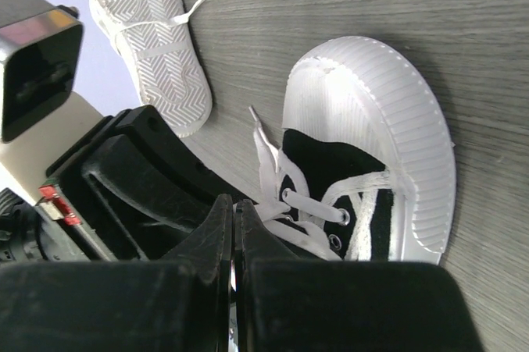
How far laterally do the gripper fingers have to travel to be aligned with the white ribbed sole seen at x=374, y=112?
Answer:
6.0 centimetres to the right
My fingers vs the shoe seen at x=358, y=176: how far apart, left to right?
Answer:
5.6 centimetres to the right
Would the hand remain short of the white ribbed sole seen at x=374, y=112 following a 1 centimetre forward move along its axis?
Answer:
yes
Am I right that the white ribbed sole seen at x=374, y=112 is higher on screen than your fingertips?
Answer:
yes
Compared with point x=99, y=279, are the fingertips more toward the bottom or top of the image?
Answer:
top
